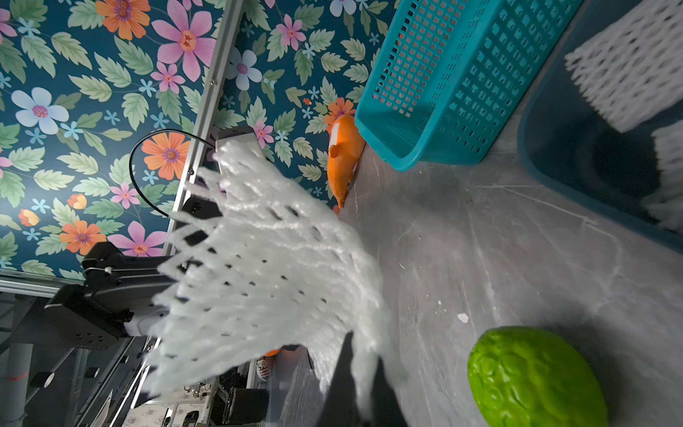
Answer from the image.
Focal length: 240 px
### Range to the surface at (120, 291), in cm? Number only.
32.3

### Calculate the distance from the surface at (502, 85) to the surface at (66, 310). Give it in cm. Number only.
54.0

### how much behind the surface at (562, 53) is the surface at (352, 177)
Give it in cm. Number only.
51.4

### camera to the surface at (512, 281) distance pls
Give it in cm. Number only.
21.9

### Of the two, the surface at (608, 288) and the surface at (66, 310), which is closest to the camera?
surface at (608, 288)

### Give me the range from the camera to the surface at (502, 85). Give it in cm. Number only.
22.9

